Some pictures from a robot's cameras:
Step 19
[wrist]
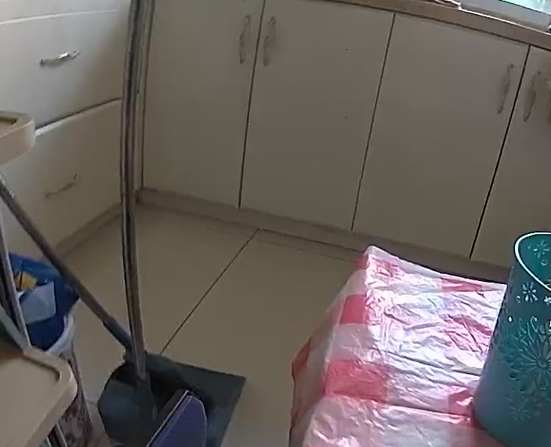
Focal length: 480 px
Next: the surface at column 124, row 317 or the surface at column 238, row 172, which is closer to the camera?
surface at column 124, row 317
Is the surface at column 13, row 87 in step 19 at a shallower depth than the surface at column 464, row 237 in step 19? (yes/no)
yes
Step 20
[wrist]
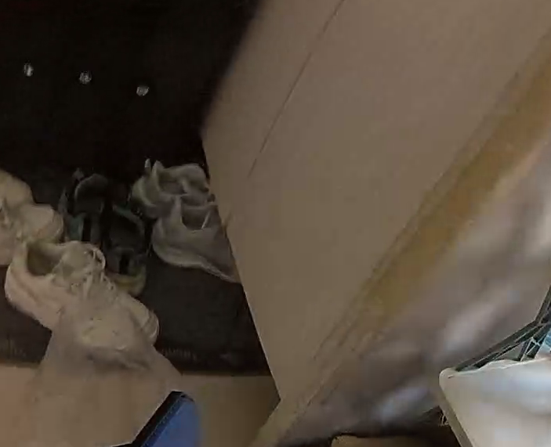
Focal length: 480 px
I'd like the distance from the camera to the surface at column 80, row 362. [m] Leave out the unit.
0.48
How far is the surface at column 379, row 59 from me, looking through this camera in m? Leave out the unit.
0.47
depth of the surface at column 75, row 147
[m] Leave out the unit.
0.81
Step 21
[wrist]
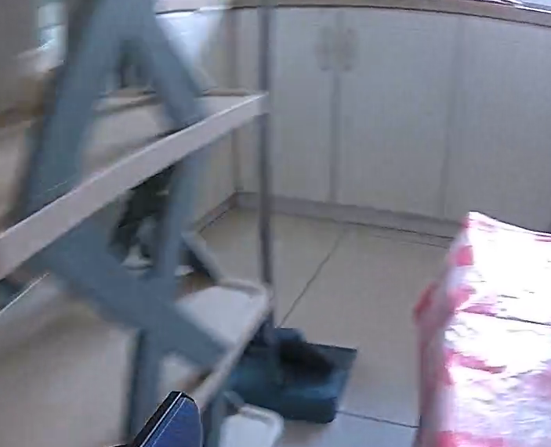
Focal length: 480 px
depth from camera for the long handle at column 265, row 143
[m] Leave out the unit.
0.69
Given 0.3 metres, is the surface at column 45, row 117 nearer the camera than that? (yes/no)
yes
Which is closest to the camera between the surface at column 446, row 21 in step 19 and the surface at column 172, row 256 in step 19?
surface at column 446, row 21 in step 19
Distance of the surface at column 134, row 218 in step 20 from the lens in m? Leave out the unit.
0.79
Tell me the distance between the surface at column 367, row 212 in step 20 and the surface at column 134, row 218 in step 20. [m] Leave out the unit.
0.47
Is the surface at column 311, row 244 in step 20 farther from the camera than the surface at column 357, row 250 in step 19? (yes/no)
no
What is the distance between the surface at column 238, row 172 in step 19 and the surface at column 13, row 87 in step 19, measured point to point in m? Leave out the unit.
0.77
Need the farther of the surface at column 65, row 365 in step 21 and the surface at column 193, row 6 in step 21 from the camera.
surface at column 193, row 6 in step 21
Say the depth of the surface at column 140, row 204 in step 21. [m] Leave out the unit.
0.42
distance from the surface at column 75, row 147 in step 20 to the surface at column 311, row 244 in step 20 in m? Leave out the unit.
0.51
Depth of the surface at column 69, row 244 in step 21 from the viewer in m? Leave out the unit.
0.18
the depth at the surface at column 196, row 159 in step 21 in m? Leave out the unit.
0.27
